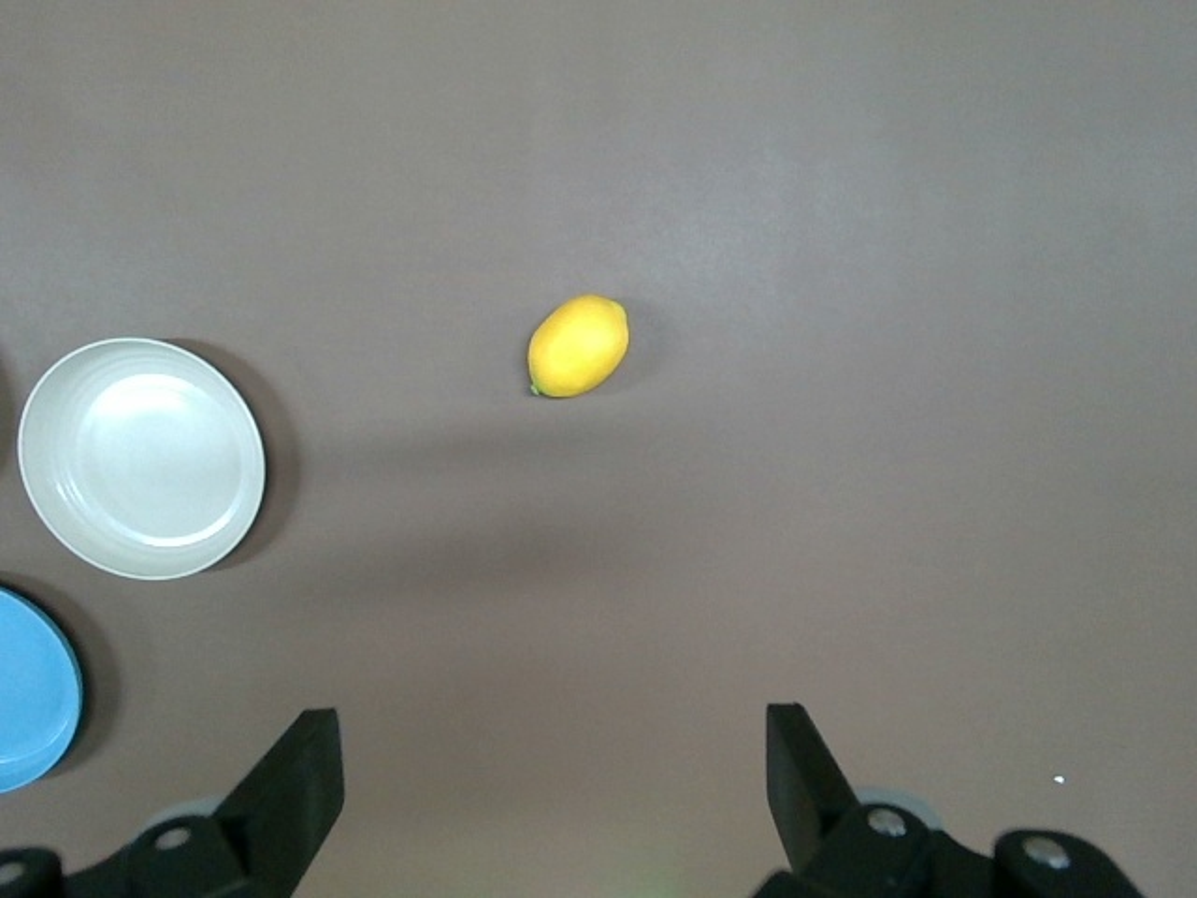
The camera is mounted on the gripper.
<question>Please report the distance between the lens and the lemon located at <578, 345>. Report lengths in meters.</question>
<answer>Looks like 0.520 m.</answer>
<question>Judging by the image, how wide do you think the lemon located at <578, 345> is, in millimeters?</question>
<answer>74 mm</answer>
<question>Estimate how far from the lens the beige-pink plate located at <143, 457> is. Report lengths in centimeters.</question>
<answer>Roughly 59.9 cm from the viewpoint.</answer>
